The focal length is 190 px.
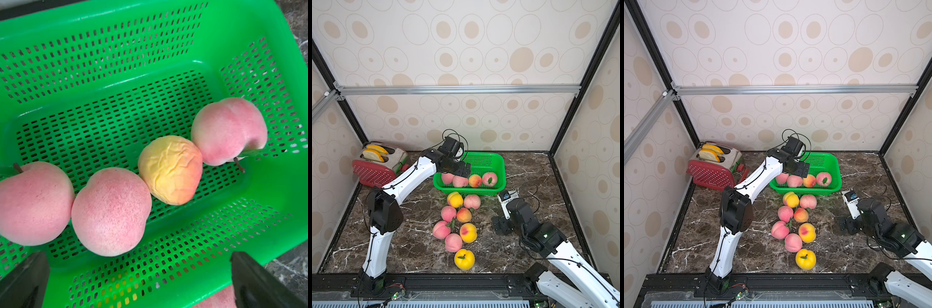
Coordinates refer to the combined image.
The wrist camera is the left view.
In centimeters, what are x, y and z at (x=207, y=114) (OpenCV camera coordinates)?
(5.9, -4.2, 22.1)

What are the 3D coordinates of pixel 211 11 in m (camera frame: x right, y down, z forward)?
(0.066, -0.156, 0.228)

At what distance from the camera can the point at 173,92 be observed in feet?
0.917

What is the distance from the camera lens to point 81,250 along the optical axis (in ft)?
0.761

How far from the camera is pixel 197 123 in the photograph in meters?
0.224

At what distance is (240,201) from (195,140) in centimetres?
10.7

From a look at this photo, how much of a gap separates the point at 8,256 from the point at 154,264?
0.148 meters

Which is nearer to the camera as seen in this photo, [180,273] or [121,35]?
[180,273]

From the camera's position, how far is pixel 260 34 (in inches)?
8.99

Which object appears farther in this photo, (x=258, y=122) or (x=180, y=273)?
(x=258, y=122)

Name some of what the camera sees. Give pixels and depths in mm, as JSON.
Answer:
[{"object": "pink peach", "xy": [111, 211], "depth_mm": 170}]

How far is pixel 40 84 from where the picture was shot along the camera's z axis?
21.1 cm

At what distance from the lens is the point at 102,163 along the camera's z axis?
246 millimetres

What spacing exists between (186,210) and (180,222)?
0.018m

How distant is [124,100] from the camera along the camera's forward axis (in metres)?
0.263

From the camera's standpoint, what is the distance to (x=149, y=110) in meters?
0.273

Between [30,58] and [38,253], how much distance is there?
17.4 centimetres
